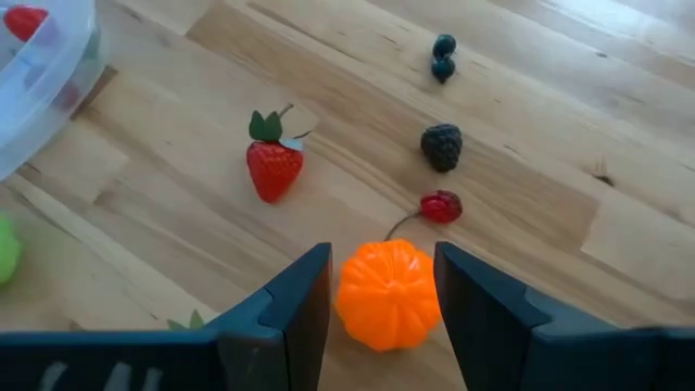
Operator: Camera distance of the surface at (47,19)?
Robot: 19.5 cm
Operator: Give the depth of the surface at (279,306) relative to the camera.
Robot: 6.7 cm
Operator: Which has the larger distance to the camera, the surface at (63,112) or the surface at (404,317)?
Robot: the surface at (63,112)
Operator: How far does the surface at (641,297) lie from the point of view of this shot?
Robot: 18.8 cm
